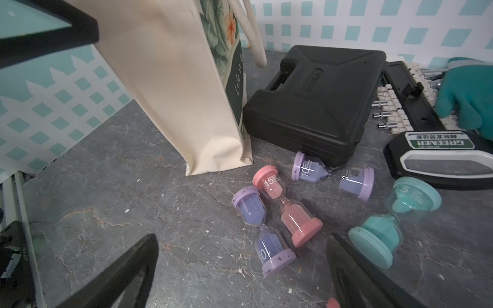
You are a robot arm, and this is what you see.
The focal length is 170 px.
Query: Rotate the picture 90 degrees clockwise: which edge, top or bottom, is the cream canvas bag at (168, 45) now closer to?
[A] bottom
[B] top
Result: [B]
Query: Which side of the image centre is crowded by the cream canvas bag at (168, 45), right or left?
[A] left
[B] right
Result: [A]
